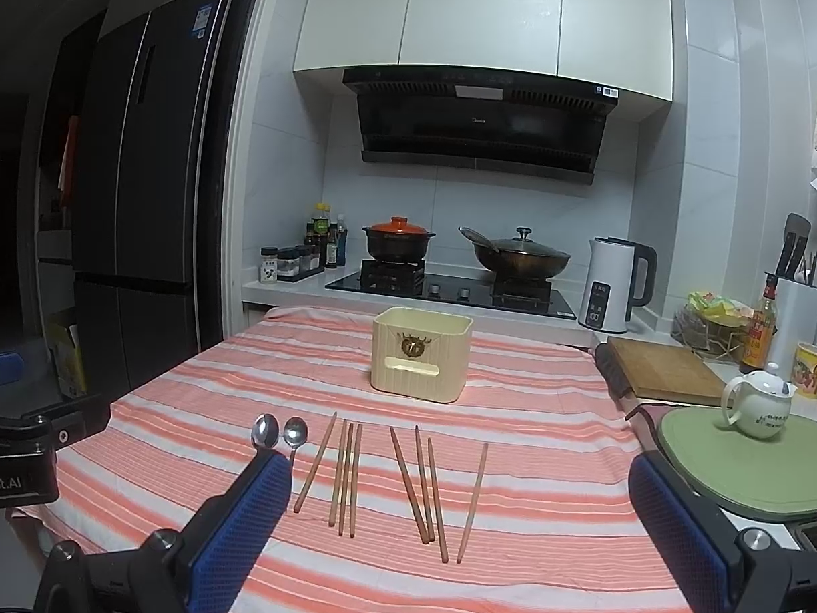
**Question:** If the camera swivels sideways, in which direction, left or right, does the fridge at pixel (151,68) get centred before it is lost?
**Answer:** left

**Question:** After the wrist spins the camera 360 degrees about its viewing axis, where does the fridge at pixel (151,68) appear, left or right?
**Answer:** left

